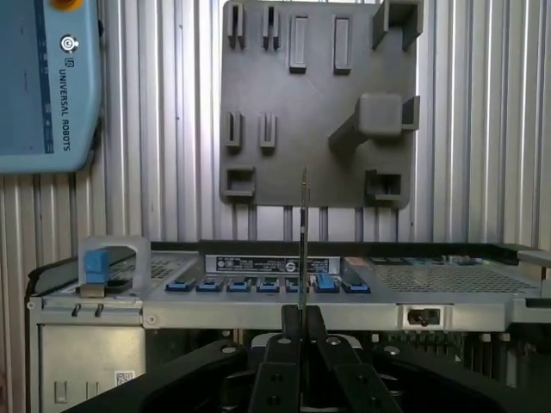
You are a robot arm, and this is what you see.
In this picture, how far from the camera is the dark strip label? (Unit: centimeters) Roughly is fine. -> 36
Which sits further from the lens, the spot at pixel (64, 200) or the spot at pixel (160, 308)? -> spot at pixel (64, 200)
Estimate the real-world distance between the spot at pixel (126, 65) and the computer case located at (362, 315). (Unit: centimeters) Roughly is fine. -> 35
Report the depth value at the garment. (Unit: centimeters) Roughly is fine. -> Garment not visible
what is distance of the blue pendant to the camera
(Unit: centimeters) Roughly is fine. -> 33
